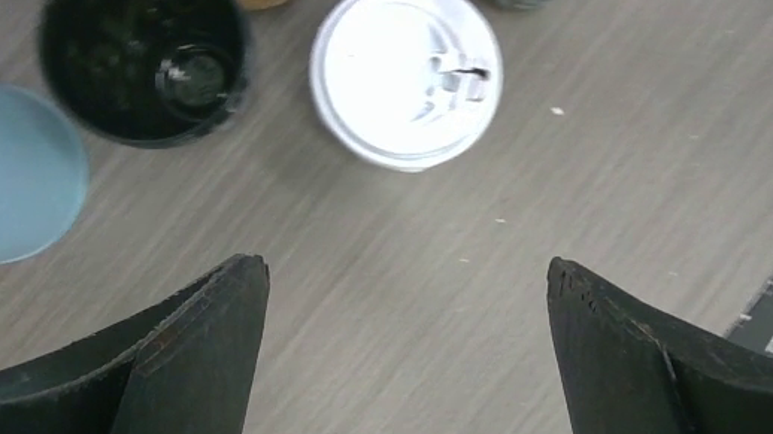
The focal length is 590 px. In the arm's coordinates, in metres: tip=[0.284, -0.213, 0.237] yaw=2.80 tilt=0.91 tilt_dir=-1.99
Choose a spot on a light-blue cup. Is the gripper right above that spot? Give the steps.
Light-blue cup: at (15, 164)
Going straight down, the gripper lands at: (377, 235)
Gap right in the image ≈ -0.176 m
Gap up in the image ≈ 0.037 m
Image right, in the arm's axes = (cos(yaw), sin(yaw)) = (cos(2.80), sin(2.80)) = (-0.942, 0.335)
Image up, in the arm's axes = (-sin(yaw), cos(yaw)) = (-0.335, -0.942)
Move = gap right · image right + gap up · image up = -0.176 · (-0.942, 0.335) + 0.037 · (-0.335, -0.942) = (0.153, -0.094) m
New position = tip + move = (0.284, -0.213) + (0.153, -0.094) = (0.437, -0.307) m
Distance to move = √(0.153² + (-0.094)²) = 0.180 m
Lined up (within 0.02 m)? 0.180 ≥ 0.02, so no
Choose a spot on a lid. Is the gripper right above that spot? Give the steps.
Lid: at (406, 55)
Going straight down, the gripper lands at: (377, 235)
Gap right in the image ≈ 0.011 m
Gap up in the image ≈ 0.087 m
Image right, in the arm's axes = (cos(yaw), sin(yaw)) = (cos(2.80), sin(2.80)) = (-0.942, 0.335)
Image up, in the arm's axes = (-sin(yaw), cos(yaw)) = (-0.335, -0.942)
Move = gap right · image right + gap up · image up = 0.011 · (-0.942, 0.335) + 0.087 · (-0.335, -0.942) = (-0.040, -0.078) m
New position = tip + move = (0.284, -0.213) + (-0.040, -0.078) = (0.244, -0.291) m
Distance to move = √((-0.040)² + (-0.078)²) = 0.088 m
Lined up (within 0.02 m)? 0.088 ≥ 0.02, so no
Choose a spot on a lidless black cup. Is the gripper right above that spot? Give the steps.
Lidless black cup: at (146, 52)
Going straight down, the gripper lands at: (377, 235)
Gap right in the image ≈ -0.129 m
Gap up in the image ≈ 0.103 m
Image right, in the arm's axes = (cos(yaw), sin(yaw)) = (cos(2.80), sin(2.80)) = (-0.942, 0.335)
Image up, in the arm's axes = (-sin(yaw), cos(yaw)) = (-0.335, -0.942)
Move = gap right · image right + gap up · image up = -0.129 · (-0.942, 0.335) + 0.103 · (-0.335, -0.942) = (0.087, -0.140) m
New position = tip + move = (0.284, -0.213) + (0.087, -0.140) = (0.371, -0.353) m
Distance to move = √(0.087² + (-0.140)²) = 0.165 m
Lined up (within 0.02 m)? 0.165 ≥ 0.02, so no
